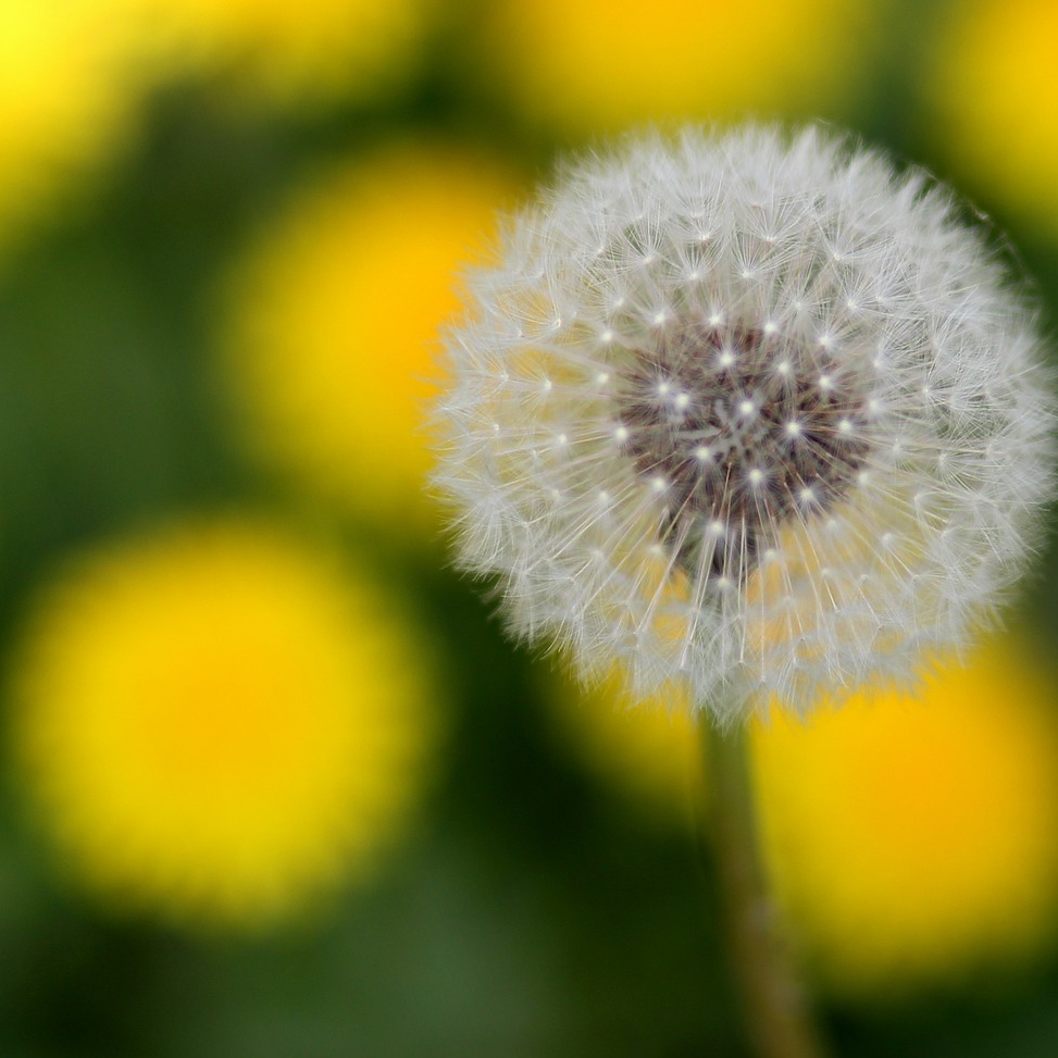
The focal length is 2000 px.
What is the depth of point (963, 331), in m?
0.146
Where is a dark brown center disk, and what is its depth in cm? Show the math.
Position in the image: (739, 442)
Edge pixels: (725, 331), (745, 577)
Apparent span = sqrt((745 - 725)**2 + (577 - 331)**2) = 247 px
Physical span ~ 1.8 cm
Depth = focal length * physical span / apparent span = 2000 * 1.8 / 247 = 14.6 cm
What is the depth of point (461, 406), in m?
0.143
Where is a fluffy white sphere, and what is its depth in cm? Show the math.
Position in the image: (747, 418)
Edge pixels: (452, 378), (1054, 462)
Apparent span = sqrt((1054 - 452)**2 + (462 - 378)**2) = 608 px
Physical span ~ 4.4 cm
Depth = focal length * physical span / apparent span = 2000 * 4.4 / 608 = 14.5 cm
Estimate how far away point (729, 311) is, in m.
0.144
